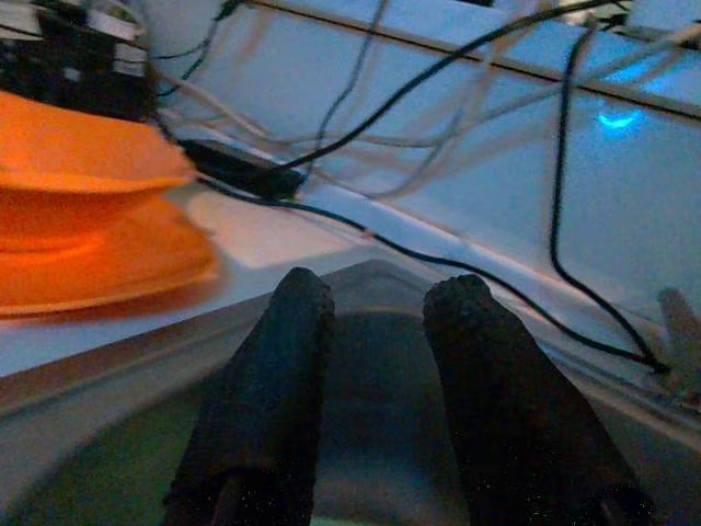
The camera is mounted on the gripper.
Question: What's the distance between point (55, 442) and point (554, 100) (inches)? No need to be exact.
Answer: 16 inches

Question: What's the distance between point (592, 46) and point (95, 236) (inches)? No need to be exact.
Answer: 15 inches

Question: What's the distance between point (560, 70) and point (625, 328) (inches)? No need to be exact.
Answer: 8 inches

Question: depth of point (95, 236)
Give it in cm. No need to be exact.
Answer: 25 centimetres

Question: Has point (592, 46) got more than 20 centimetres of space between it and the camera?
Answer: yes

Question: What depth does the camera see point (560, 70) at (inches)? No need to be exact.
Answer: 14 inches

